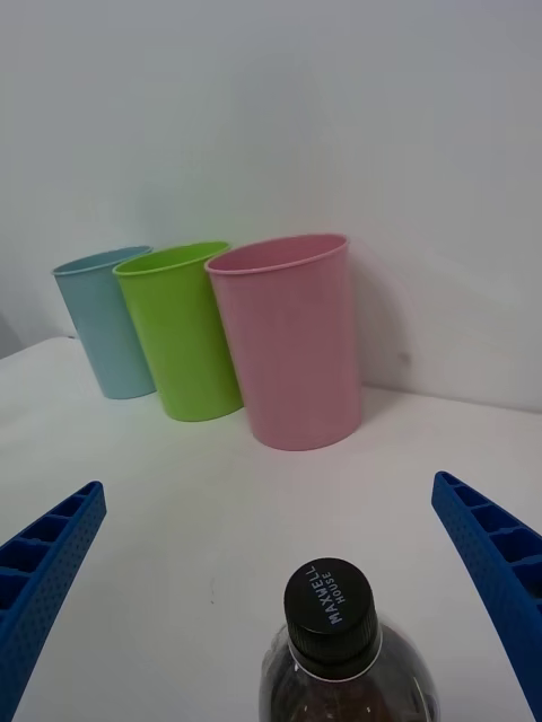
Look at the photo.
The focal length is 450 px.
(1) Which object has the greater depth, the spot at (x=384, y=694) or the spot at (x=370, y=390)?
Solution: the spot at (x=370, y=390)
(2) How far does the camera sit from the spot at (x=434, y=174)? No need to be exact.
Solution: 0.46 m
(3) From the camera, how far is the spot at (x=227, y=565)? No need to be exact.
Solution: 0.39 m
